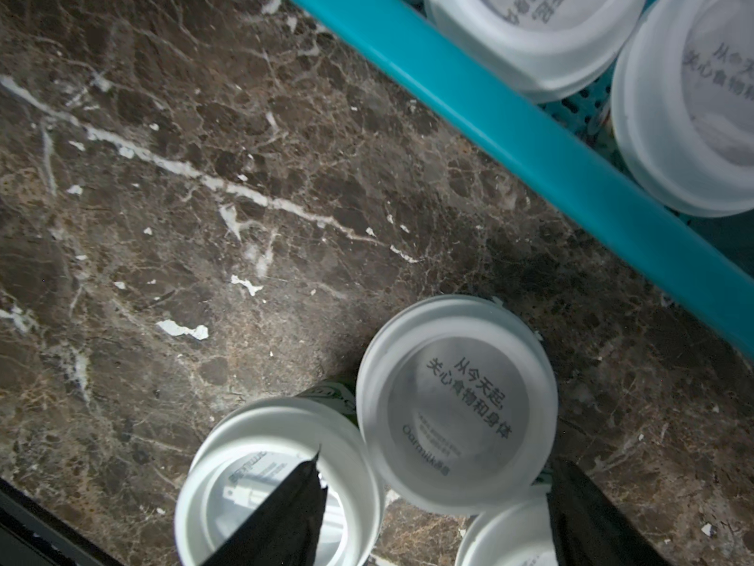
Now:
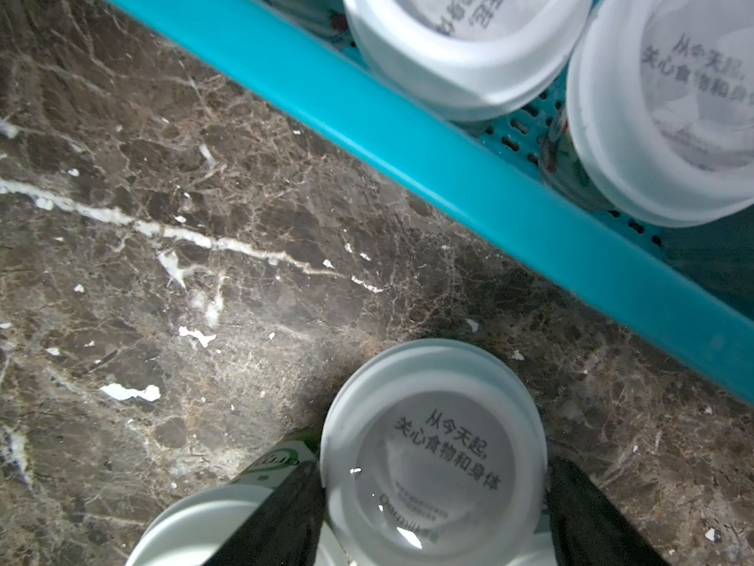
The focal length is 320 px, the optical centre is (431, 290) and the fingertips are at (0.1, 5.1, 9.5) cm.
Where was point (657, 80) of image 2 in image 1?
[695, 81]
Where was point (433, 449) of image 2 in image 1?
[457, 392]
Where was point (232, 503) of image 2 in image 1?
[287, 409]
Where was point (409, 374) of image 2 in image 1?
[444, 318]
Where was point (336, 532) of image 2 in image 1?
[370, 447]
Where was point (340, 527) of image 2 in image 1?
[373, 443]
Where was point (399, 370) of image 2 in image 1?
[436, 314]
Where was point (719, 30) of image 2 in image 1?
out of view
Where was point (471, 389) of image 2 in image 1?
[498, 341]
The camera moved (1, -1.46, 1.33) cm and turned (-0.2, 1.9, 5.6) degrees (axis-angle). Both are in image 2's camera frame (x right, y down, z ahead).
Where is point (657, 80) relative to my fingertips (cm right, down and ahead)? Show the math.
In image 1: (695, 81)
Lens distortion: small
Corrected for the turn = (695, 81) rotated by (0.2, -1.9, -5.6) degrees = (657, 61)
Disparity in y = 61 - 80 = -19 px
Pixels from centre = 61 - 290 = -229 px
Depth = (focal length * move down - pixels from centre * move ahead) / disparity = (320 * (-1.46) - (-229) * 1.33) / (-19) = (-467.2 - (-304.57)) / (-19) = -162.63 / (-19) = 8.6 cm
Right of the camera: about 6.0 cm
Down from the camera: about -5.2 cm
Offset = (right, down, depth) - fingertips = (6.0, -5.2, 8.6) - (0.1, 5.1, 9.5) = (5.9, -10.3, -0.9) cm
Between the fingers? no
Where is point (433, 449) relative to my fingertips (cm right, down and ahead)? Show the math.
In image 1: (457, 392)
Lens distortion: small
Corrected for the turn = (457, 392) rotated by (0.2, -1.9, -5.6) degrees = (456, 388)
Disparity in y = 388 - 449 = -61 px
Pixels from centre = 388 - 290 = 98 px
Depth = (focal length * move down - pixels from centre * move ahead) / disparity = (320 * (-1.46) - 98 * 1.33) / (-61) = (-467.2 - 130.34) / (-61) = -597.54 / (-61) = 9.8 cm
Right of the camera: about 0.1 cm
Down from the camera: about 4.5 cm
Offset = (right, down, depth) - fingertips = (0.1, 4.5, 9.8) - (0.1, 5.1, 9.5) = (0.0, -0.6, 0.3) cm
Between the fingers? yes
